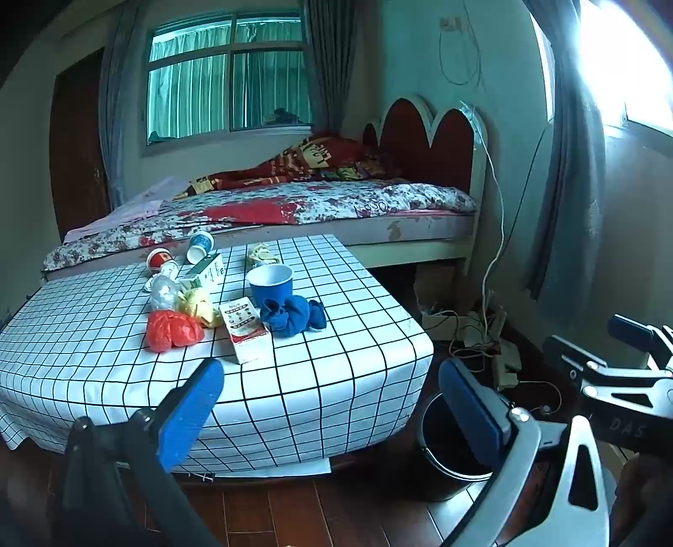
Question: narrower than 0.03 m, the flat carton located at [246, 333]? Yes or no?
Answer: No

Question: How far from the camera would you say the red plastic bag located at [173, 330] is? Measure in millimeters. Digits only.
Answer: 318

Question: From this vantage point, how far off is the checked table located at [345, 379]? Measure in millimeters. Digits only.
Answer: 304

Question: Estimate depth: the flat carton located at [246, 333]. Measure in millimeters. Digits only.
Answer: 325

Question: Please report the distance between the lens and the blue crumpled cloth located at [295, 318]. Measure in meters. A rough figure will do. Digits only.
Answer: 0.35

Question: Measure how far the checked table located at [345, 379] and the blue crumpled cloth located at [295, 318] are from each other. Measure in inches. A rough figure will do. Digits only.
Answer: 4

